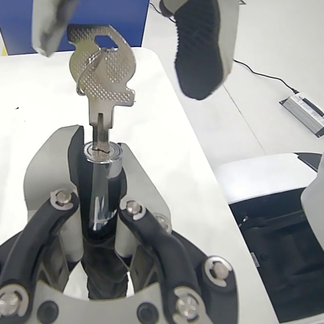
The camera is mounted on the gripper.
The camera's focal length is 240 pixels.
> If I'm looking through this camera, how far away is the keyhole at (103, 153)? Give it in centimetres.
9.4 centimetres
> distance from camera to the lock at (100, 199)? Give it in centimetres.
9.6 centimetres
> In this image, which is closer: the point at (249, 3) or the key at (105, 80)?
the key at (105, 80)
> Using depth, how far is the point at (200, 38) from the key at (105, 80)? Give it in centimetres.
7.2 centimetres
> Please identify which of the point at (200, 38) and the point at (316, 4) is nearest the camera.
the point at (200, 38)
